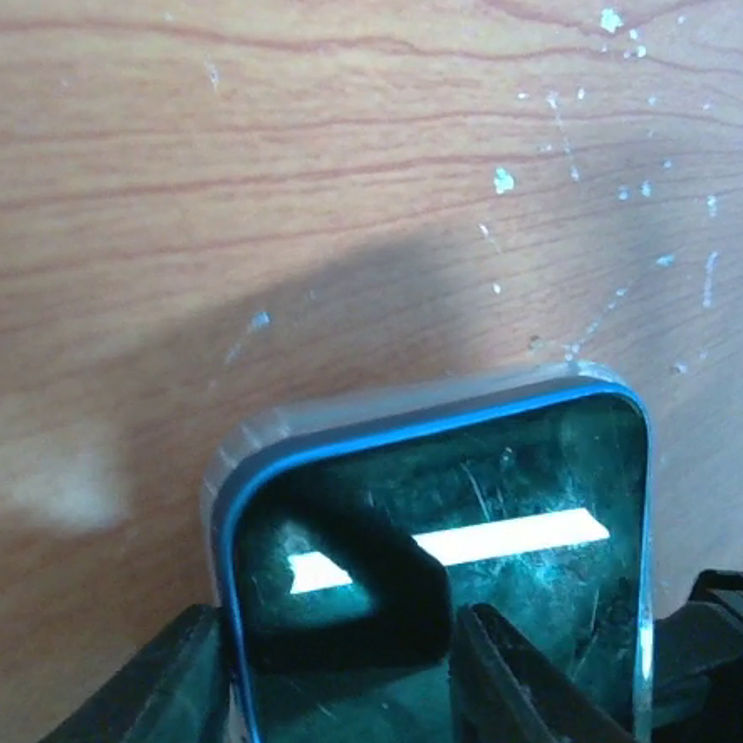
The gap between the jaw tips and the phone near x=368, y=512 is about 2.1 centimeters.
